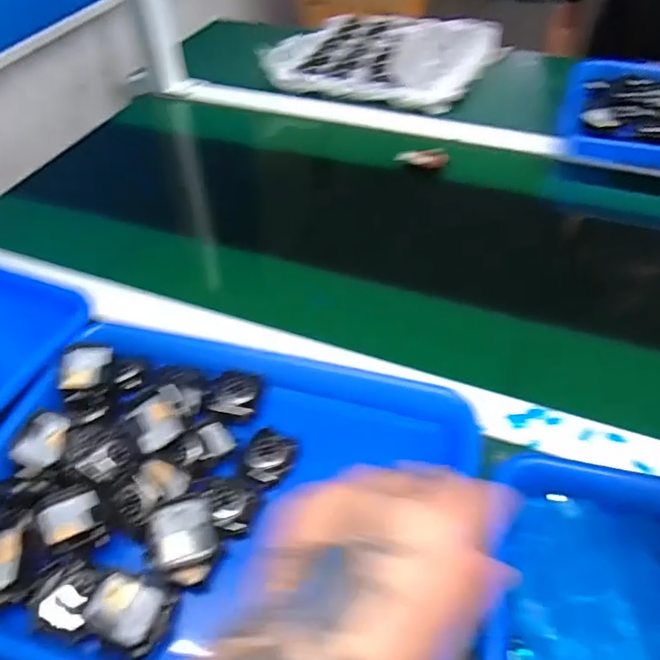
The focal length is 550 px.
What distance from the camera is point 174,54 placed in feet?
2.660

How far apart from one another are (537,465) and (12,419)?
37.3 cm

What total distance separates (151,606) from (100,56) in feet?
4.504

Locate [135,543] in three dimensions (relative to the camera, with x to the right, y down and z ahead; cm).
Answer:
(-12.7, 14.0, 35.0)

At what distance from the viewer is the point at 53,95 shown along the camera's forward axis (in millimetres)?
1245

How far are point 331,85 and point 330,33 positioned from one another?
15.8cm

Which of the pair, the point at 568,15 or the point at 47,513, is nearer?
the point at 47,513

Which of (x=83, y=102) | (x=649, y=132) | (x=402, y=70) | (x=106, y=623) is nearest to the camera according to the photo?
(x=106, y=623)

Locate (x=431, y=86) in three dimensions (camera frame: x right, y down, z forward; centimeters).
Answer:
(13.6, -32.6, 76.5)

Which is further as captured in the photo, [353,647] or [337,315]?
[337,315]

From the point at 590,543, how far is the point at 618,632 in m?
0.052

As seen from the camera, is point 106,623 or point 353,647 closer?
point 353,647

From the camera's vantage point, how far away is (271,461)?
0.387 m

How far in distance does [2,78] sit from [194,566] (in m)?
1.147

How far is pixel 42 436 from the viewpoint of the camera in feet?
1.299

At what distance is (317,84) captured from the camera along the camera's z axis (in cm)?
81.4

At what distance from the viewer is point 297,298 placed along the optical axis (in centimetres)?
58.5

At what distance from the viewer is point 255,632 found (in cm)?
20.7

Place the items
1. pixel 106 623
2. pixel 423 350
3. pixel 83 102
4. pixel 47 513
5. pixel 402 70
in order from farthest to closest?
1. pixel 83 102
2. pixel 402 70
3. pixel 423 350
4. pixel 47 513
5. pixel 106 623

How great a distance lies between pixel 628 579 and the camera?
339 mm

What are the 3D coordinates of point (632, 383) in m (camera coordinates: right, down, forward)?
(0.267, 0.048, 0.491)

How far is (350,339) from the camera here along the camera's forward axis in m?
0.578

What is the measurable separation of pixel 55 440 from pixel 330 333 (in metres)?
0.287
